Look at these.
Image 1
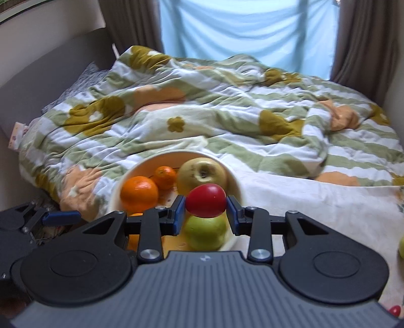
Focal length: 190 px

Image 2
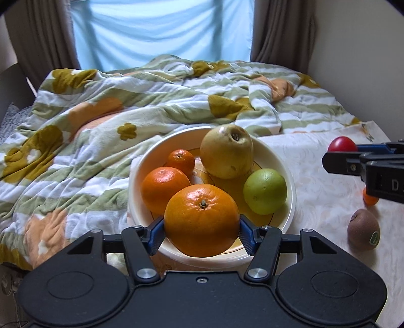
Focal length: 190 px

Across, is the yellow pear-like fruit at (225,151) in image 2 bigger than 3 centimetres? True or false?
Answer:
true
